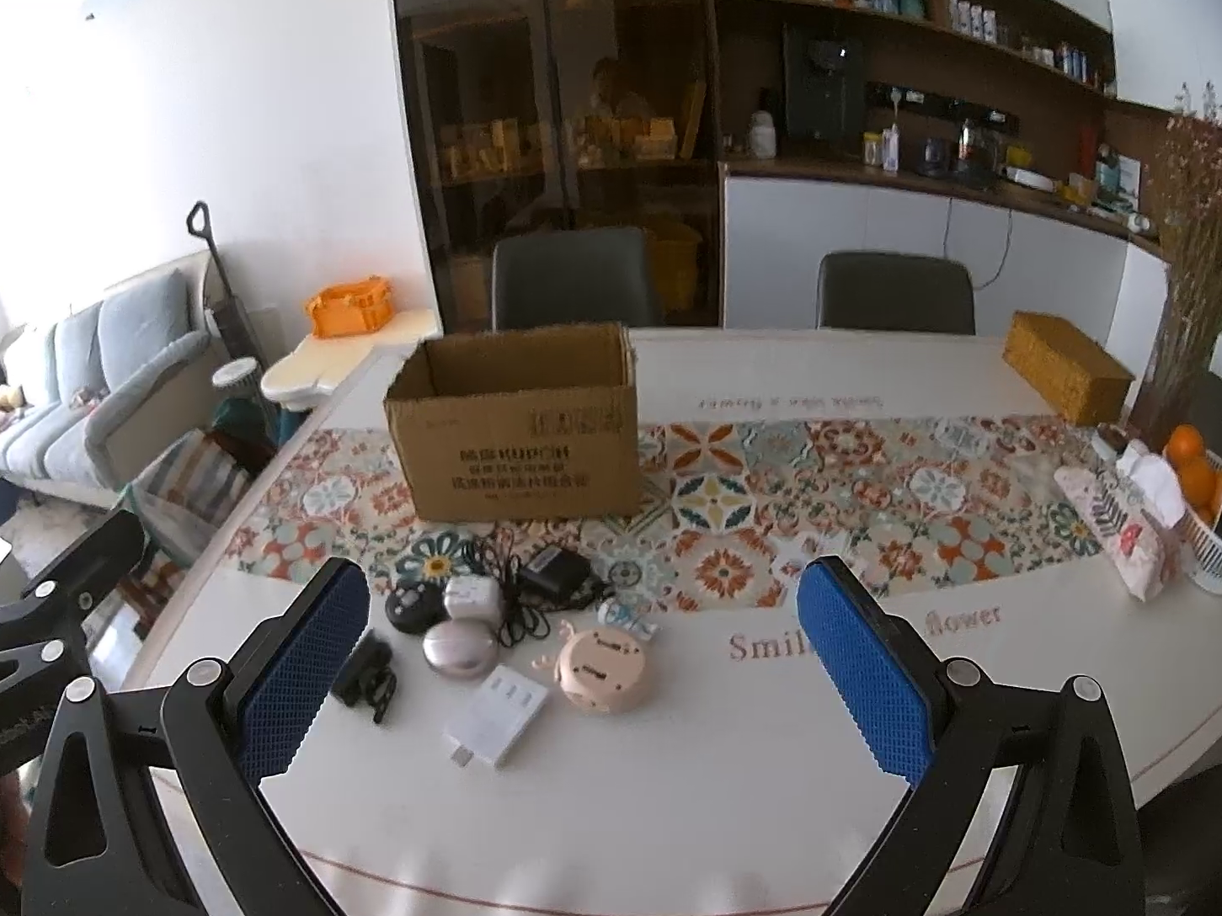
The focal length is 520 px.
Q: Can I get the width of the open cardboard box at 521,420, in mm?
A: My estimate is 231mm.
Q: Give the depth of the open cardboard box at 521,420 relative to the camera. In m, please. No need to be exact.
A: Roughly 0.45m.
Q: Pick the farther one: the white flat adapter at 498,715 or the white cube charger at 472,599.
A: Farther: the white cube charger
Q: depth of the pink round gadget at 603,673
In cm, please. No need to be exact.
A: 34cm or so.
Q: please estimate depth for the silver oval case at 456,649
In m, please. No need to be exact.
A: Roughly 0.37m.
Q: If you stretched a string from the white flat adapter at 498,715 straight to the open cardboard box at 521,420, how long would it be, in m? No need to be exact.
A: It comes to 0.25m.
